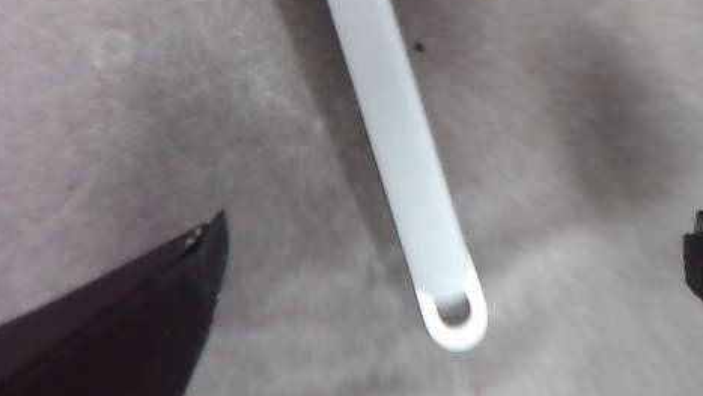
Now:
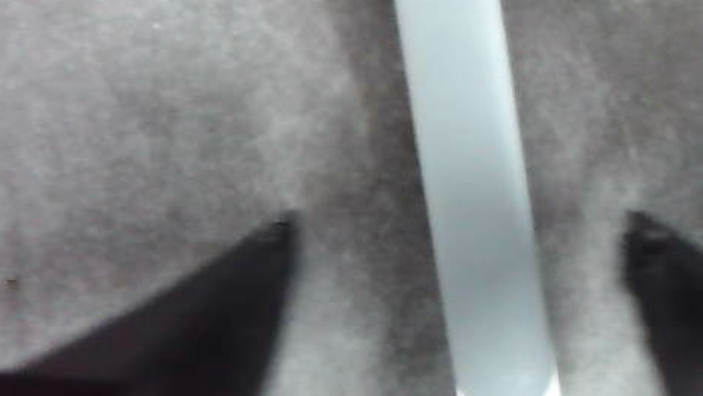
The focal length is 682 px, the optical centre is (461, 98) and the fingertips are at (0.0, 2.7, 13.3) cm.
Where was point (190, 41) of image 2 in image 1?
[223, 109]
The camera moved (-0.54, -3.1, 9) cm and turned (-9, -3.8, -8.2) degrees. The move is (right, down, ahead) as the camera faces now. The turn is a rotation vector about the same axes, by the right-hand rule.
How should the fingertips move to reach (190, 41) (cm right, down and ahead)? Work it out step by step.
Same point in image 1: (223, 109)
Lens distortion: small
With the camera's turn undone = (223, 109) rotated by (9, 3.8, 8.2) degrees = (278, -28)
Parallax in x = 278 - 190 = 88 px
Pixels from centre = 278 - 461 = -183 px
Depth = (focal length * move right - pixels from centre * move ahead) / parallax = (682 * (-0.54) - (-183) * 9) / 88 = (-368.28 - (-1647)) / 88 = 1278.72 / 88 = 14.5 cm
Right of the camera = (x - centre x) * depth / focal length = (190 - 461) * 14.5 / 682 = -5.8 cm
Down from the camera = (y - centre y) * depth / focal length = (41 - 98) * 14.5 / 682 = -1.2 cm
Offset = (right, down, depth) - fingertips = (-5.8, -1.2, 14.5) - (0.0, 2.7, 13.3) = (-5.8, -3.9, 1.2) cm
Between the fingers? no
